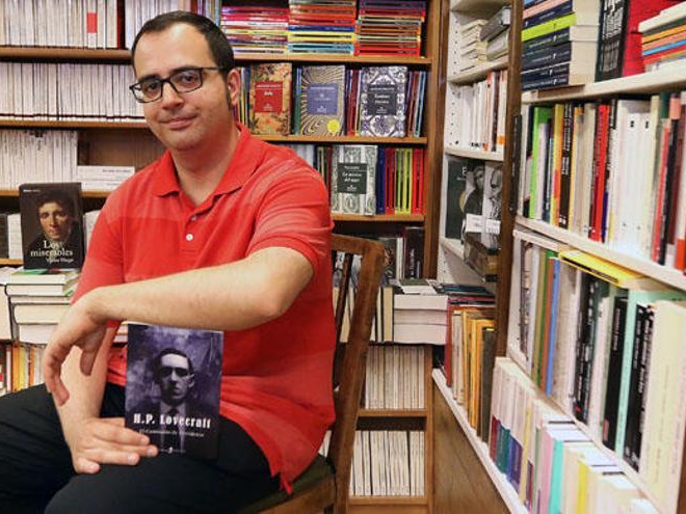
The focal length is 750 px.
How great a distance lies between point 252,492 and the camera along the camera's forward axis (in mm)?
1336

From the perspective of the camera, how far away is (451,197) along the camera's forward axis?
269cm

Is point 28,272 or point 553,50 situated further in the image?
point 28,272

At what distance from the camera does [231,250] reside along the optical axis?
1457 millimetres

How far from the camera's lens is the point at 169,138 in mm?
1517

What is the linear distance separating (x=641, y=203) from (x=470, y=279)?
1.44 m

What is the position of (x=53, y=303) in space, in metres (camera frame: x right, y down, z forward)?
(-0.95, 0.15, 2.43)

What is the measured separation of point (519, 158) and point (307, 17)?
1.19 m

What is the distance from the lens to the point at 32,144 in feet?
8.97

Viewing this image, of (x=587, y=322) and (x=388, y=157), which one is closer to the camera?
(x=587, y=322)

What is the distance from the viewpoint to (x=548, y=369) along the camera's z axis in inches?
63.0

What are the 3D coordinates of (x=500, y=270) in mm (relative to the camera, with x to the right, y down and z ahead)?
(392, 34, 1879)

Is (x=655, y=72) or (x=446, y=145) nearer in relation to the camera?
(x=655, y=72)

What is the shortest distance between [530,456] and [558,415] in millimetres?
129

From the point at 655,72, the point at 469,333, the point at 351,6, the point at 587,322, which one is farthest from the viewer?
the point at 351,6

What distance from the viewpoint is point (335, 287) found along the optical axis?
2633 millimetres

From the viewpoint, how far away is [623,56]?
1349mm

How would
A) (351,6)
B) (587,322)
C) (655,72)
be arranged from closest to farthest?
(655,72) < (587,322) < (351,6)

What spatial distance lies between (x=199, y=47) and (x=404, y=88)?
1.39 metres

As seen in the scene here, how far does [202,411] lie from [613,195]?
81 centimetres

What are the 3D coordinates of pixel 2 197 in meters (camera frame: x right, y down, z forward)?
(-1.35, -0.23, 2.92)

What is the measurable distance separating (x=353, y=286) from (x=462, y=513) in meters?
0.83

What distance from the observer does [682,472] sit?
1.05 meters
